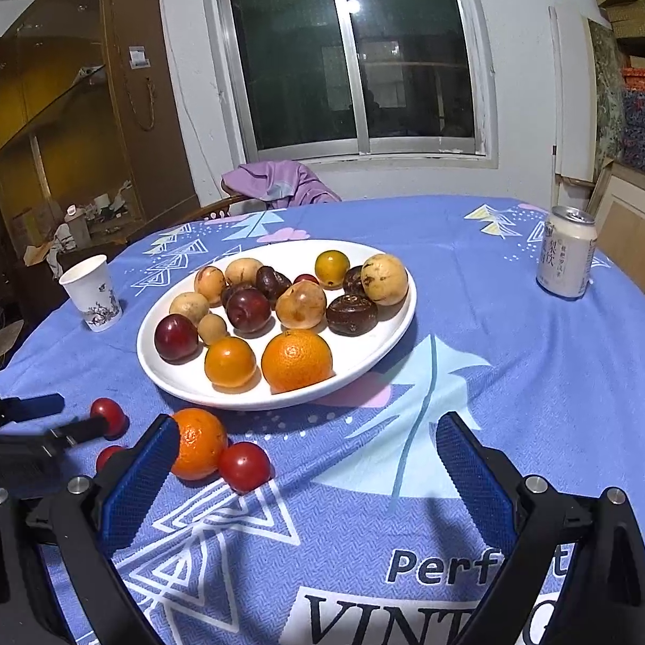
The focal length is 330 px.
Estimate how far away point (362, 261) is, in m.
0.34
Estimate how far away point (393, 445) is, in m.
0.19
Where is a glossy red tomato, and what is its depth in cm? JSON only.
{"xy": [243, 465], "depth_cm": 16.9}
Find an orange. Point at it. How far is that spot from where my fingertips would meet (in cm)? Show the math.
Where the fingertips would meet: at (312, 415), depth ≈ 12.9 cm
Orange: at (296, 359), depth ≈ 20.3 cm
Forward = object depth - fingertip depth = 20.3 - 12.9 = 7.4 cm
Right of the fingertips ≈ -0.9 cm
Down from the fingertips ≈ -1.5 cm
Distance = sqrt(forward^2 + right^2 + down^2) = sqrt(7.4^2 + (-0.9)^2 + (-1.5)^2) = 7.6 cm
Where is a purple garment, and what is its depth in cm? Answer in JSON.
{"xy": [282, 184], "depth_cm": 107.2}
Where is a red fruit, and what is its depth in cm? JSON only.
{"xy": [175, 335], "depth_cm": 25.8}
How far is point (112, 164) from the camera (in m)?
1.30
